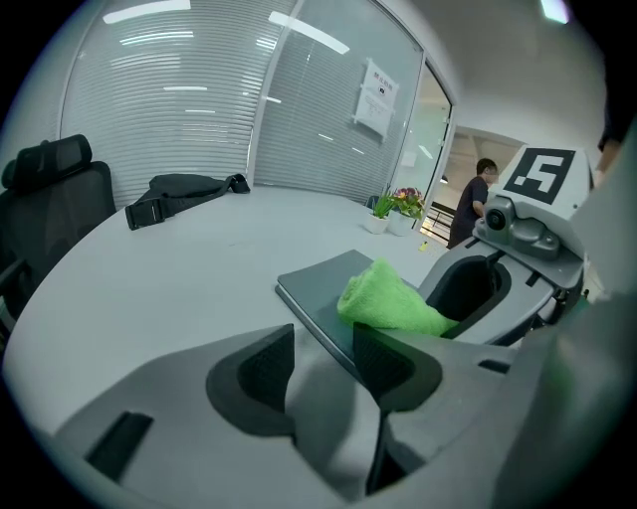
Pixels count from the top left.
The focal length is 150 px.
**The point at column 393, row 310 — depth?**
about 7.3 cm

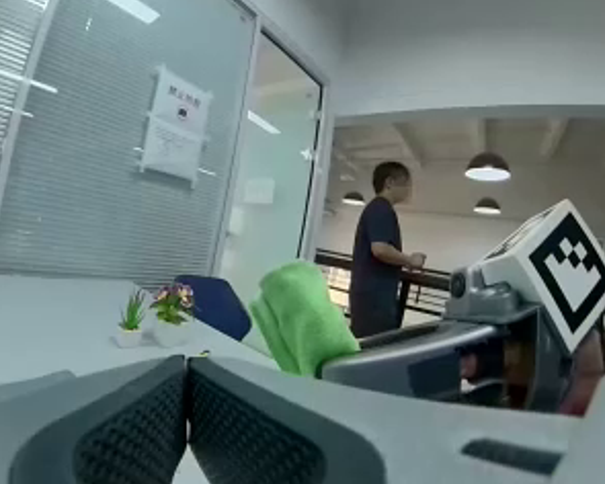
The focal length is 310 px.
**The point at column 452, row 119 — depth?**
about 228.5 cm

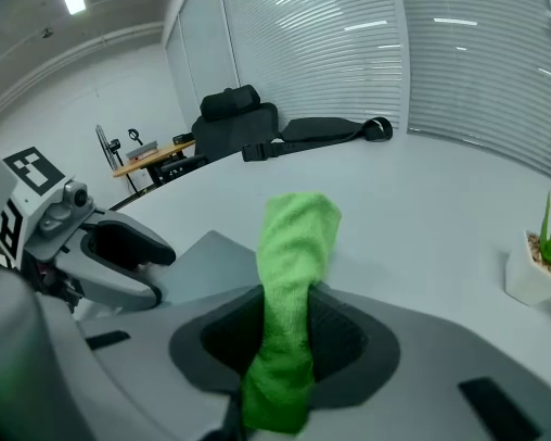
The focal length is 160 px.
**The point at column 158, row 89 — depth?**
about 199.8 cm

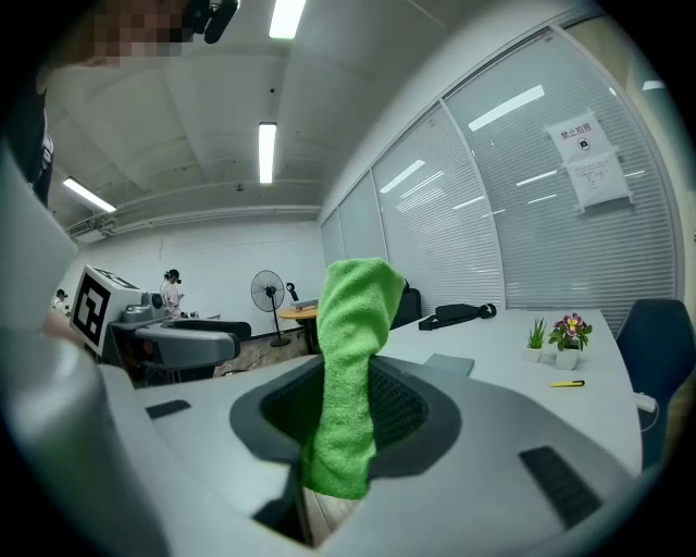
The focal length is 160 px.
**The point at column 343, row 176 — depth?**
about 242.4 cm

